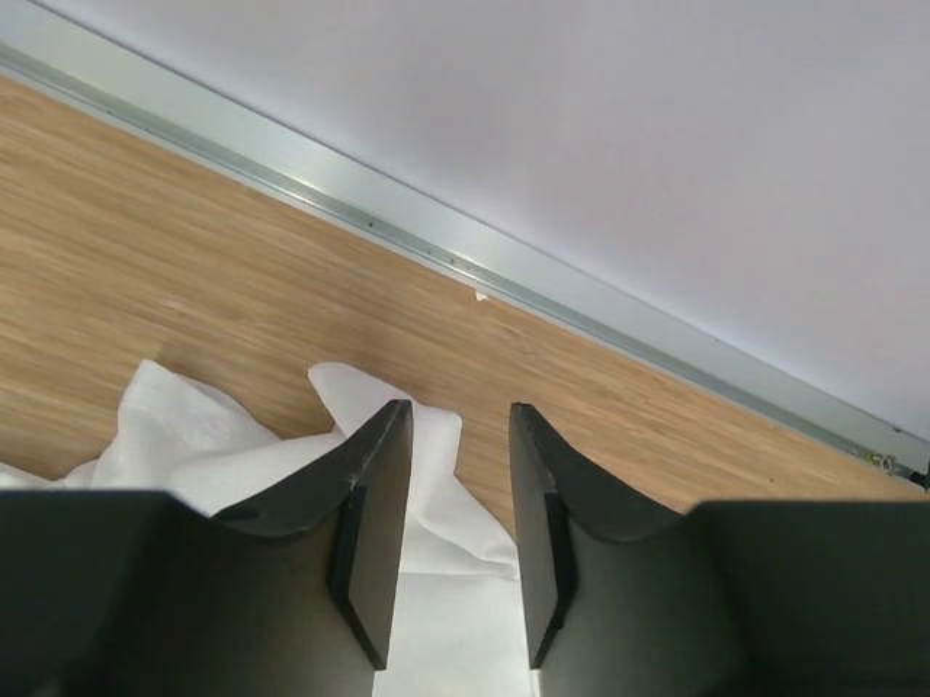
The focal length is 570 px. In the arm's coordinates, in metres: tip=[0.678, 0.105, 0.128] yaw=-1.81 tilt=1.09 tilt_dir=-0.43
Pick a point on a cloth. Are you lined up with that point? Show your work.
Cloth: at (189, 442)
Going straight down, the gripper lands at: (378, 429)
Gap right in the image ≈ -0.071 m
Gap up in the image ≈ -0.007 m
Image right, in the arm's axes = (cos(yaw), sin(yaw)) = (cos(-1.81), sin(-1.81)) = (-0.237, -0.972)
Image up, in the arm's axes = (-sin(yaw), cos(yaw)) = (0.972, -0.237)
Move = gap right × image right + gap up × image up = -0.071 × (-0.237, -0.972) + (-0.007) × (0.972, -0.237) = (0.010, 0.071) m
Goal = tip + move = (0.678, 0.105) + (0.010, 0.071) = (0.688, 0.176) m
Distance to move = √(0.010² + 0.071²) = 0.072 m
Lined up (within 0.02 m)? 0.072 ≥ 0.02, so no
